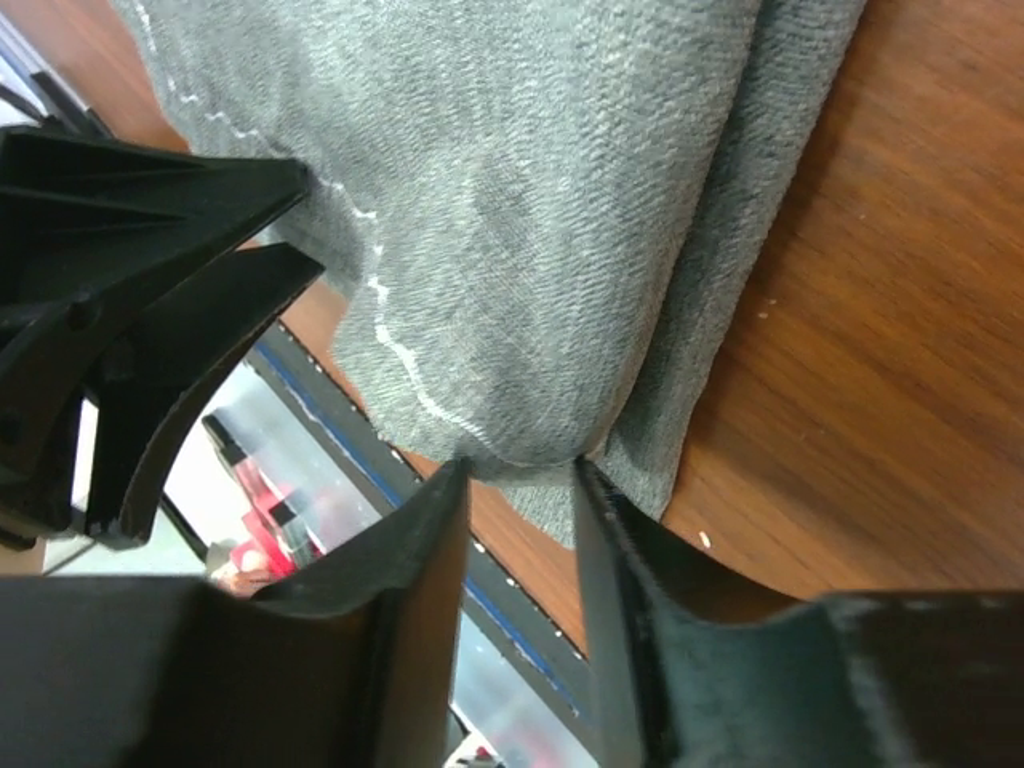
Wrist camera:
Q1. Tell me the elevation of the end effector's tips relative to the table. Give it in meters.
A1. 0.031

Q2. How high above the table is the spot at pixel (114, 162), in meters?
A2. 0.052

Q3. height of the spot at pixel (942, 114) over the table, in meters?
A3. 0.000

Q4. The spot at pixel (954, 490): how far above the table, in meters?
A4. 0.000

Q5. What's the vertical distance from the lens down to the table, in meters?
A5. 0.091

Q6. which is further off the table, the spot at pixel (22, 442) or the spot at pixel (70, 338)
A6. spot at pixel (22, 442)

